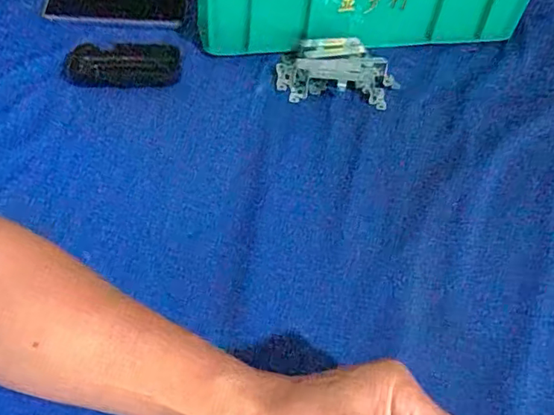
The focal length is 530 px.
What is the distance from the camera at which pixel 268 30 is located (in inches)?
23.26

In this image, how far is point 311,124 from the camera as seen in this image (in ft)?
1.882

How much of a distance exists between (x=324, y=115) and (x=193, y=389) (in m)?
0.350

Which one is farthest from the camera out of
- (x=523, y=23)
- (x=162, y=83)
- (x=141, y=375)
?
(x=523, y=23)

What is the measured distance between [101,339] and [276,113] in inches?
13.02

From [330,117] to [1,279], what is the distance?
0.363 meters

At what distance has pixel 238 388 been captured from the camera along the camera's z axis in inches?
11.88

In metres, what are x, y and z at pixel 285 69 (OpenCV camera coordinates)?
(0.010, -0.152, 0.583)

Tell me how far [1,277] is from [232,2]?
373 millimetres

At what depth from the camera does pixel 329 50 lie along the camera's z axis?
581 millimetres

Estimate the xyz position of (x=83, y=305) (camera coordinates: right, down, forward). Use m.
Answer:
(-0.119, 0.060, 0.329)

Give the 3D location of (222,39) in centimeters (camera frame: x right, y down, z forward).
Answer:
(-6.1, -19.1, 59.7)

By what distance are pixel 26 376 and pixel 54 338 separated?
31 mm

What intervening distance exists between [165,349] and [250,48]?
38.9 cm

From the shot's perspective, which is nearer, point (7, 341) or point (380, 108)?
point (7, 341)

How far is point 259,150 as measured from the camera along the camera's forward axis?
57.8 cm

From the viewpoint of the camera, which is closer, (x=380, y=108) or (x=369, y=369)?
(x=369, y=369)

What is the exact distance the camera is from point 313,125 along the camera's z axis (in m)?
0.574

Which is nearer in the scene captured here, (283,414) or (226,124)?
(283,414)

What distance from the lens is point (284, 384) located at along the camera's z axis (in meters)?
0.302

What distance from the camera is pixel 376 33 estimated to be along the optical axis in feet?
2.080

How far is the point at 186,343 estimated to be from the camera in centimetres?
32.6

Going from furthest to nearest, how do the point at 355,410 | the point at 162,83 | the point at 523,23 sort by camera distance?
the point at 523,23, the point at 162,83, the point at 355,410
